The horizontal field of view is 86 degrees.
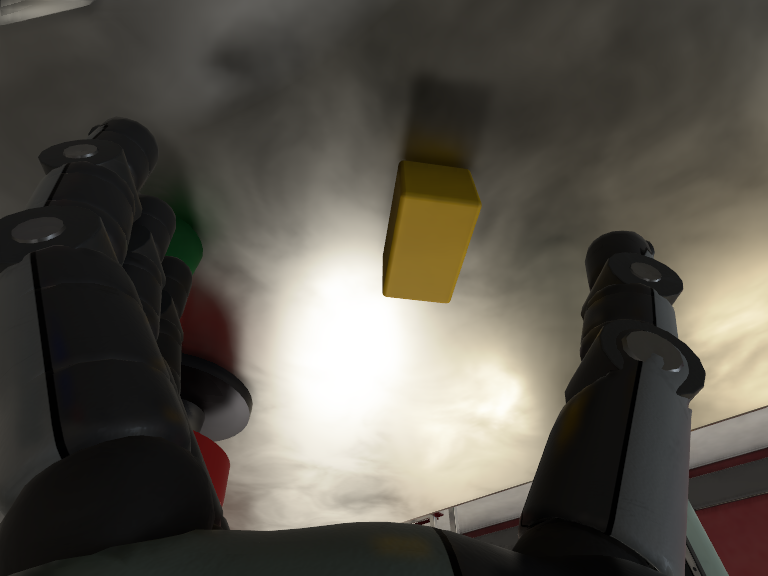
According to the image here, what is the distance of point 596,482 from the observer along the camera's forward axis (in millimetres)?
65

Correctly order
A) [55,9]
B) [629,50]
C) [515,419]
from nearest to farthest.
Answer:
[55,9], [629,50], [515,419]

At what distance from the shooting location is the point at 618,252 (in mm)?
123

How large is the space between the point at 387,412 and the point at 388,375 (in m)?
0.041

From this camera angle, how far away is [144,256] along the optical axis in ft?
0.348

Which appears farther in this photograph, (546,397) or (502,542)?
(502,542)

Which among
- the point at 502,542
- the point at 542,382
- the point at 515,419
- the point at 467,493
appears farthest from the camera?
the point at 502,542

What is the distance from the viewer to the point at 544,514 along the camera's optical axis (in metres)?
0.065

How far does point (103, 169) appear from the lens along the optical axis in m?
0.089

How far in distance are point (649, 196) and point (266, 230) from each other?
0.554 ft

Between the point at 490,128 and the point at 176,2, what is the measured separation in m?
0.115

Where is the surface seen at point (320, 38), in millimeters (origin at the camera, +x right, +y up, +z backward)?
(-22, 85, -141)

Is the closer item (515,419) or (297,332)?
(297,332)

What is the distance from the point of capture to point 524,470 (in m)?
0.338

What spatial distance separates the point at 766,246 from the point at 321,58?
21.6 cm

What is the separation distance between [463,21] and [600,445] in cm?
13.3

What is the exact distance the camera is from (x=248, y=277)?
8.21 inches

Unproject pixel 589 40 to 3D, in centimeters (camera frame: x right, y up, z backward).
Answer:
(7.0, 8.4, -14.1)

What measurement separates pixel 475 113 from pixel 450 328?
4.56 inches

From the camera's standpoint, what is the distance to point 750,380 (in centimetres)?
26.0

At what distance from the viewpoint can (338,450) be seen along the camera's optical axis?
319mm

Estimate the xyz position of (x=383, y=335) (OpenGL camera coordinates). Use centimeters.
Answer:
(0.0, -2.7, -23.5)

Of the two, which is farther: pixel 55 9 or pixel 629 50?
pixel 629 50
